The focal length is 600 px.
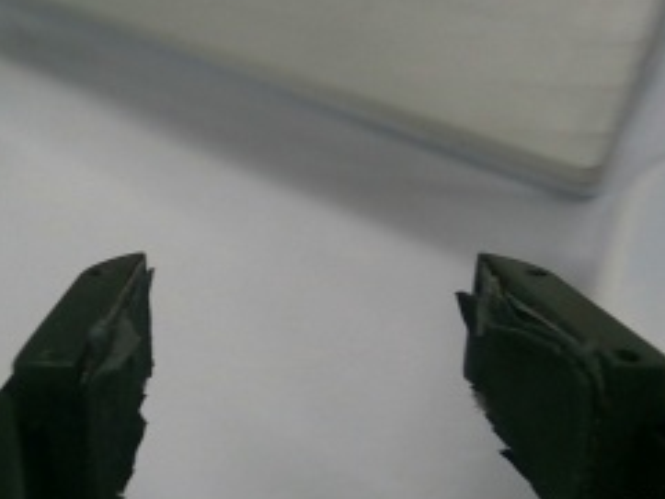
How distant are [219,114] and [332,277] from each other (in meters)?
0.110

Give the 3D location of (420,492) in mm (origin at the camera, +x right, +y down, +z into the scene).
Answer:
(28, 78, 196)

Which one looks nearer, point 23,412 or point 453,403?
point 23,412

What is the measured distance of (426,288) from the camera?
0.233 meters

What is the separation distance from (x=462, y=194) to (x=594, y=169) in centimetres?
4.8

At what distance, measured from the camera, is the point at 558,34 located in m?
0.266

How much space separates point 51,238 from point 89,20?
0.469 ft

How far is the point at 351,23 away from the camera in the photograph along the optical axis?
29.0cm

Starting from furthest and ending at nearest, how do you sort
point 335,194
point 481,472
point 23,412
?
point 335,194 > point 481,472 > point 23,412

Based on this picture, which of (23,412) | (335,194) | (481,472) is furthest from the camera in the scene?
(335,194)

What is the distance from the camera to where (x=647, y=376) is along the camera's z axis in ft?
0.240

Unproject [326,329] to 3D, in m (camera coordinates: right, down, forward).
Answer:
(-0.003, 0.031, 0.230)

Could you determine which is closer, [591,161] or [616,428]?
[616,428]

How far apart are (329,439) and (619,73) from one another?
0.591ft

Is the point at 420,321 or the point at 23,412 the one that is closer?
the point at 23,412

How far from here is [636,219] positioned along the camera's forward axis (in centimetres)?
23.4

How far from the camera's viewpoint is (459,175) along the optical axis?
0.255 m

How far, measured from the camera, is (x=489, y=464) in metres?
0.198

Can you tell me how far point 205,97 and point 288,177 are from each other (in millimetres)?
72

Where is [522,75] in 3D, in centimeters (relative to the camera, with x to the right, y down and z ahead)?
(7.6, -7.1, 25.7)

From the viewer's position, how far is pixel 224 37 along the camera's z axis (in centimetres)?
30.1

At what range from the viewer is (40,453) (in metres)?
0.067

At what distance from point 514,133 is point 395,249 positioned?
0.208 ft
